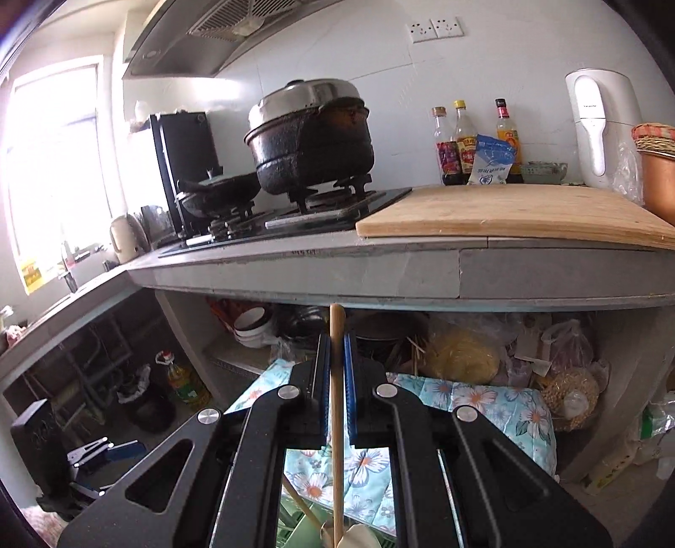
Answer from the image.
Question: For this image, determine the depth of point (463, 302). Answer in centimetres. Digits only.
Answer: 27

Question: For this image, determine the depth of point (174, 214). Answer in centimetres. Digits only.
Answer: 93

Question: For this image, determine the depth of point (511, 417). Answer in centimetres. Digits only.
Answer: 28

